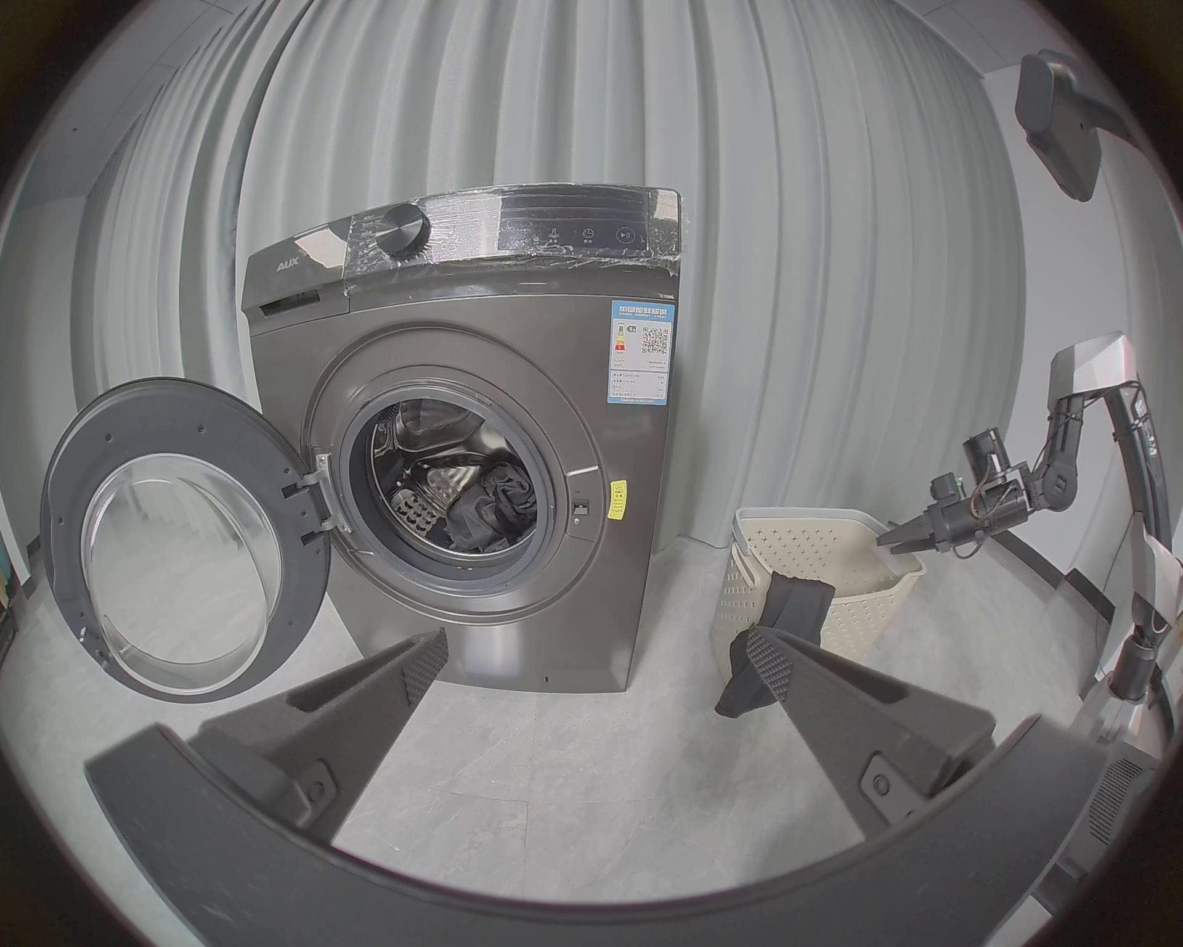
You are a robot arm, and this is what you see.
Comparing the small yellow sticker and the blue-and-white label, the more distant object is the small yellow sticker.
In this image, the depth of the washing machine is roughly 44.6 cm.
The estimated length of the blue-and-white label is 11.0 cm.
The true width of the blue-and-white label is 6.5 cm.
